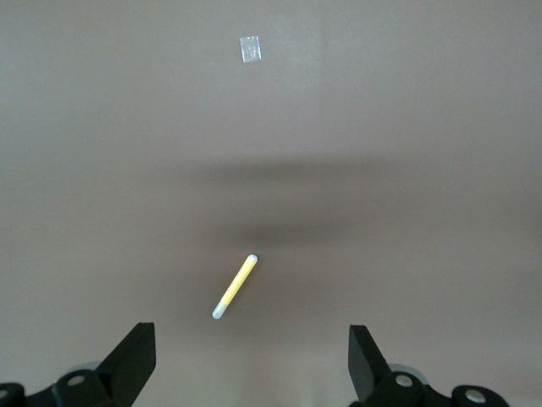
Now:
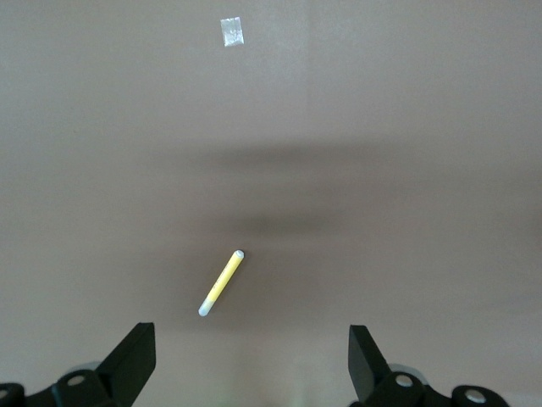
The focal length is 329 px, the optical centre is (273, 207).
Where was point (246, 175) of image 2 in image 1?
[261, 183]
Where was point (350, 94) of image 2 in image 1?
[359, 106]
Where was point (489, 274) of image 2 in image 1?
[492, 277]
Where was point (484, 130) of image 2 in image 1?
[486, 140]
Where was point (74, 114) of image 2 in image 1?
[99, 125]
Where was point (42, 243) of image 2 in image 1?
[62, 248]
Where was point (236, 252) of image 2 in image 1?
[250, 256]
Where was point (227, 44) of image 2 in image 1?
[246, 60]
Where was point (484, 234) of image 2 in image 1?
[487, 239]
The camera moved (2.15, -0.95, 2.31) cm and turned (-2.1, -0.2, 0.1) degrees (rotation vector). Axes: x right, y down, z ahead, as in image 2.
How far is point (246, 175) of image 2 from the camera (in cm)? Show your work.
Match in image 1: (261, 183)
Lens distortion: small
Without the rotation = (261, 183) rotated by (2.1, 0.2, -0.1) degrees = (262, 171)
Shift in x = 262 - 246 = 16 px
Pixels from centre = 262 - 273 = -11 px
Depth = (focal length * move right - pixels from centre * move ahead) / shift = (329 * 2.15 - (-11) * 2.31) / 16 = (707.35 - (-25.41)) / 16 = 732.76 / 16 = 45.8 cm
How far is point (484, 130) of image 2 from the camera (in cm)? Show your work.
Match in image 1: (486, 140)
Lens distortion: small
Without the rotation = (486, 140) rotated by (2.1, 0.2, -0.1) degrees = (489, 127)
Shift in x = 489 - 484 = 5 px, too small to triangulate
Estimated depth: about 41.9 cm
